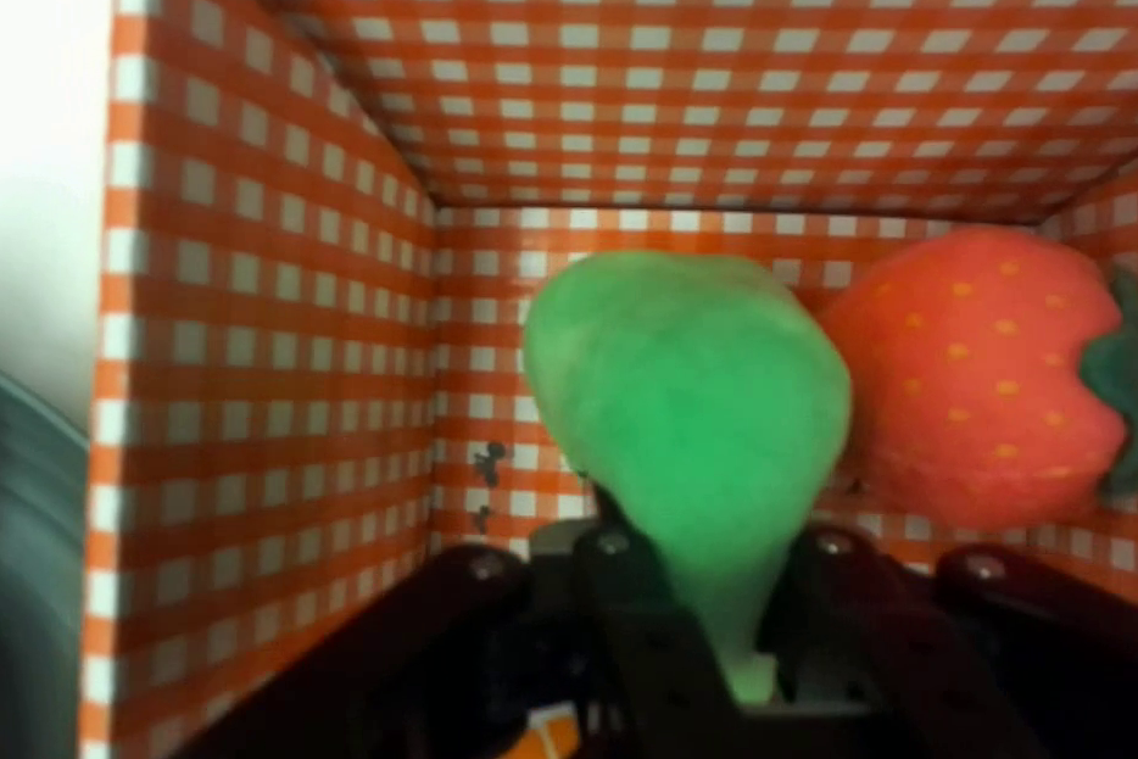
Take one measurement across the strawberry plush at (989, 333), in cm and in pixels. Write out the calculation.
Physical size ≈ 5.1 cm
Edge pixels: (961, 230), (1041, 524)
Apparent size = √((1041 - 961)² + (524 - 230)²) = 305 px
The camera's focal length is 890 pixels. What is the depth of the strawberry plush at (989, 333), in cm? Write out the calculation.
Distance = focal length × physical size / apparent size = 890 × 5.1 / 305 = 14.9 cm
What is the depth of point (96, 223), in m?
0.215
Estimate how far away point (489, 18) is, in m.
0.129
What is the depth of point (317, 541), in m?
0.154
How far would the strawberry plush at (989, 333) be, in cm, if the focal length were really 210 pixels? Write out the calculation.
Distance = focal length × physical size / apparent size = 210 × 5.1 / 305 = 3.5 cm
